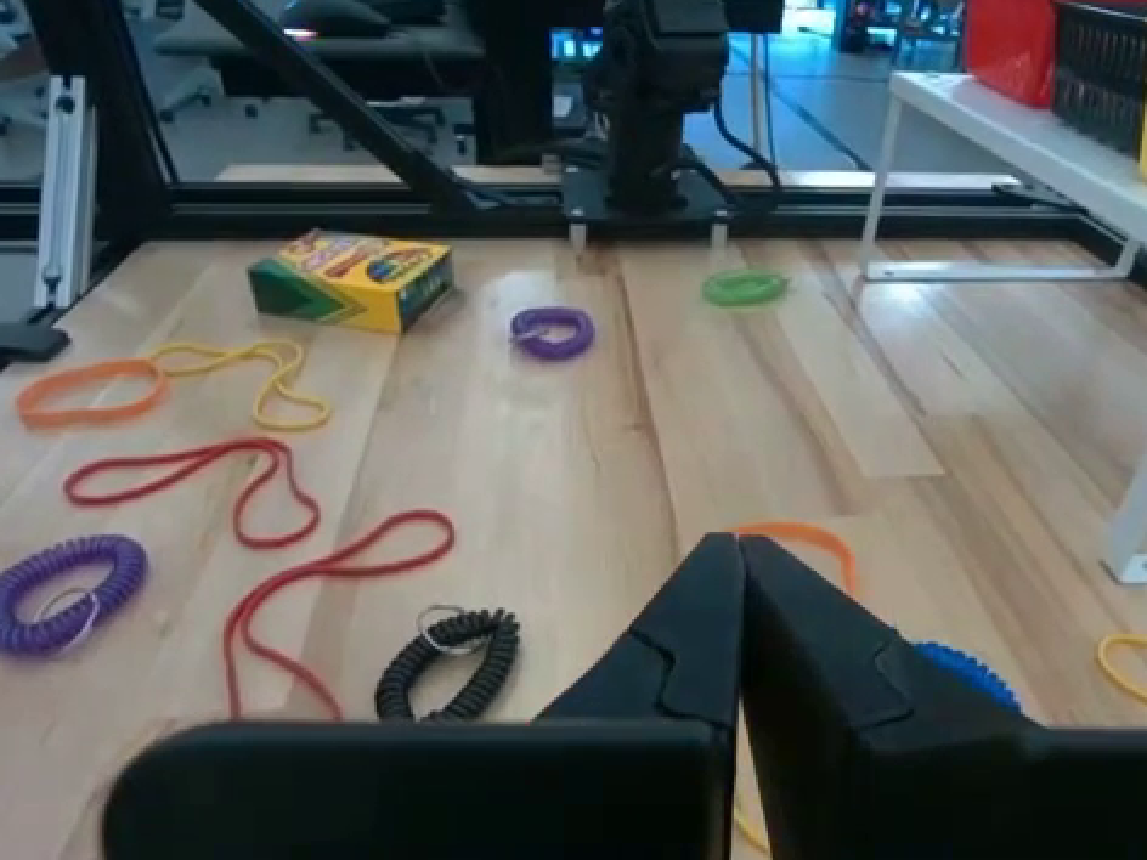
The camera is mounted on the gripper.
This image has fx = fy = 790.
Q1. How long is the yellow-and-green crayon box at its longest point?
A1. Physically, the yellow-and-green crayon box is about 11.2 centimeters in length.

Q2. I'd like the distance from the camera to the black coil.
A2. Measured from the camera, the black coil is 27.0 centimeters away.

Q3. which is deeper the yellow-and-green crayon box or the black basket seen at <1104, 40>
A3. For the yellow-and-green crayon box versus the black basket seen at <1104, 40>, the deeper object is the yellow-and-green crayon box.

Q4. How far is the red basket seen at <1007, 40> from me, looking through this camera?
A4. The red basket seen at <1007, 40> appears at a camera distance of 42.9 centimeters.

